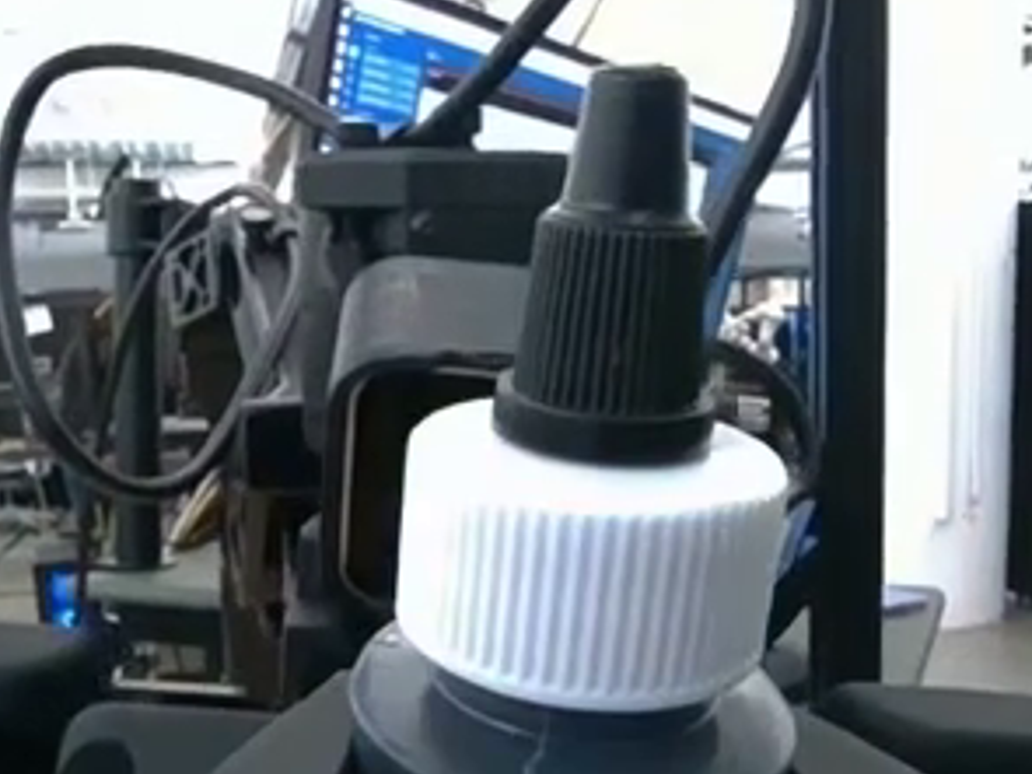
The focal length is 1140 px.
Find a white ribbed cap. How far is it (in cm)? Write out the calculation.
Pixel: (582, 569)
Opposite edges: (402, 541), (771, 580)
Apparent span = √((771 - 402)² + (580 - 541)²) = 371 px
Real span ≈ 2.7 cm
Distance = focal length × real span / apparent span = 1140 × 2.7 / 371 = 8.3 cm
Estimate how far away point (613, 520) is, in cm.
7.7
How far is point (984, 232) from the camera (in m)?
4.323
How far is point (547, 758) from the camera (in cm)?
8.3
